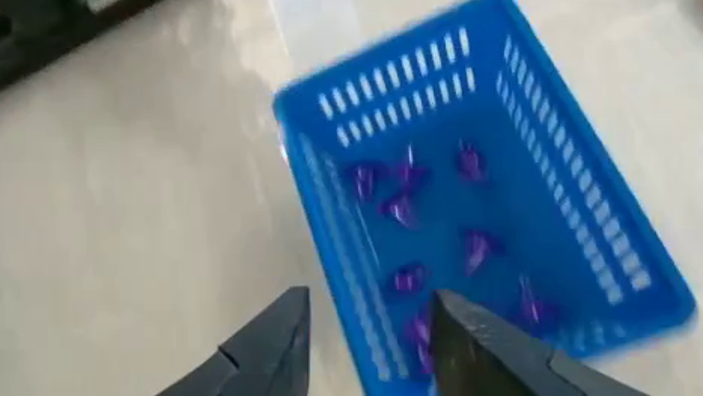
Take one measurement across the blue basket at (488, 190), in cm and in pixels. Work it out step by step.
Real span ≈ 11.5 cm
Edge pixels: (316, 249), (607, 151)
Apparent span = sqrt((607 - 316)^2 + (249 - 151)^2) = 307 px
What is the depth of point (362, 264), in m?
0.227
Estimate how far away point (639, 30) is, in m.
0.246
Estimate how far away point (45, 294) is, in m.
0.308
